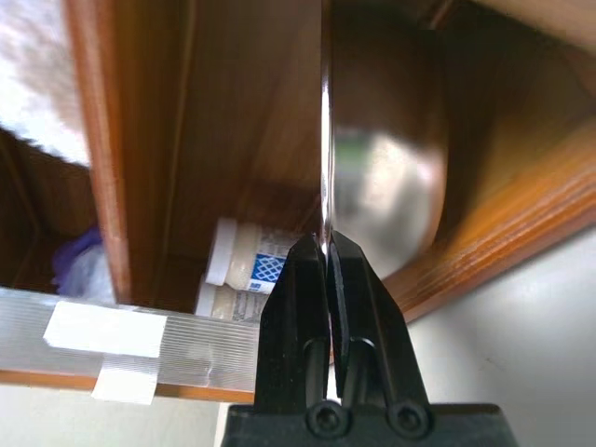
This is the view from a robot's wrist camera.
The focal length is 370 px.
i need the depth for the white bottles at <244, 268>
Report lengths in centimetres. 27.8 centimetres
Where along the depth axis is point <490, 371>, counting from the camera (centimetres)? 14.4 centimetres
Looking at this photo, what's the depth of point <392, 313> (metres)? 0.077 metres
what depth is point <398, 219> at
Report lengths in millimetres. 123 millimetres
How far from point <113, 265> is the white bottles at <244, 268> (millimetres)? 98 millimetres
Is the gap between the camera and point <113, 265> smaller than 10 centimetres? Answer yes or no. no
